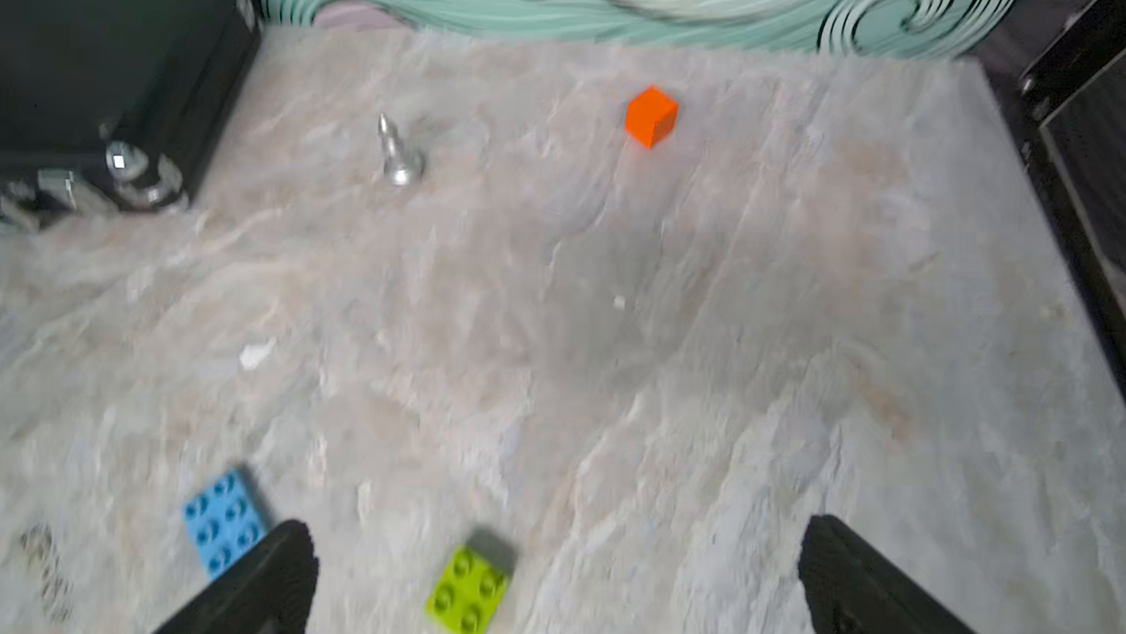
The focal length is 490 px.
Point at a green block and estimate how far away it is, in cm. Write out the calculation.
Pixel: (472, 587)
Edge pixels: (439, 580), (495, 611)
Apparent span = sqrt((495 - 439)^2 + (611 - 580)^2) = 64 px
Physical span ≈ 3.2 cm
Distance = focal length * physical span / apparent span = 490 * 3.2 / 64 = 24.5 cm
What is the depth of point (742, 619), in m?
0.260
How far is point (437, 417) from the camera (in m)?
0.311
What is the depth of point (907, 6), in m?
0.438
